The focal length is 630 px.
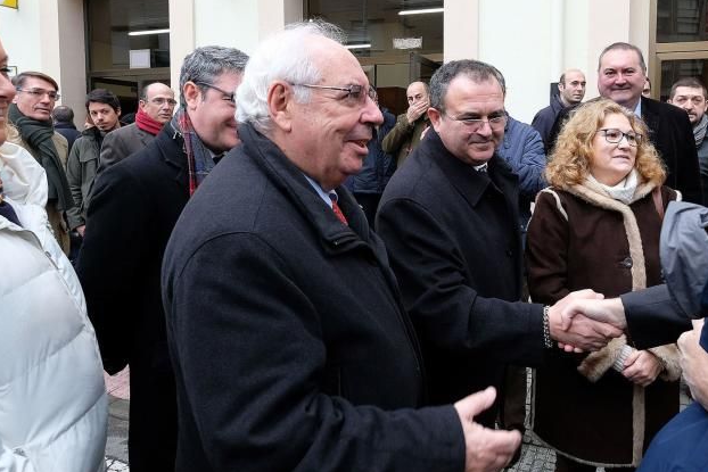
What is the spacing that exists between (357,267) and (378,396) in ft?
0.96

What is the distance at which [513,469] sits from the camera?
10.8 feet

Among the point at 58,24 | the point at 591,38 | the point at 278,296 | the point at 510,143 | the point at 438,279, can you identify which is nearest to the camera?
the point at 278,296

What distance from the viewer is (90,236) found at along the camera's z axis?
2.33 meters

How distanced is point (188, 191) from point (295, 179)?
3.57 ft

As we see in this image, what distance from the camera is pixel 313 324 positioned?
1.34 m

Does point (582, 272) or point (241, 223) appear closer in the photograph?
point (241, 223)

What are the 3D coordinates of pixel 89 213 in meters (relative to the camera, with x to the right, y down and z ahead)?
(-0.95, -0.09, 2.38)

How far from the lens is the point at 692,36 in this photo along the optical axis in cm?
555

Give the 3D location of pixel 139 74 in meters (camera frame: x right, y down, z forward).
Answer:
(-2.85, -2.18, 8.61)

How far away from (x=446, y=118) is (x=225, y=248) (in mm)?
1334

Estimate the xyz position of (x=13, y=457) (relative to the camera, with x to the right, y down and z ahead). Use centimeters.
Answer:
(-64, 42, 130)

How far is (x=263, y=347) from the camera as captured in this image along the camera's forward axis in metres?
1.26

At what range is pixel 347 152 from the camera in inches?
63.2

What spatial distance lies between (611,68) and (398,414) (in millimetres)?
3224

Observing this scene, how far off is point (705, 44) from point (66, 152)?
245 inches

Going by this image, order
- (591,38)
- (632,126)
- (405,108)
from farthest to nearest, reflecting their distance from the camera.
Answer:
(405,108), (591,38), (632,126)

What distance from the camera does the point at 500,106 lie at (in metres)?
2.36

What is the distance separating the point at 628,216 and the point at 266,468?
5.87 ft

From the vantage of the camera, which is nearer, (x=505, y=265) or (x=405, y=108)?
(x=505, y=265)

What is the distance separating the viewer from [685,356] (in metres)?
1.26

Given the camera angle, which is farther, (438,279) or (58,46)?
(58,46)

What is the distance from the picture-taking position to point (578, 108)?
2.76 m
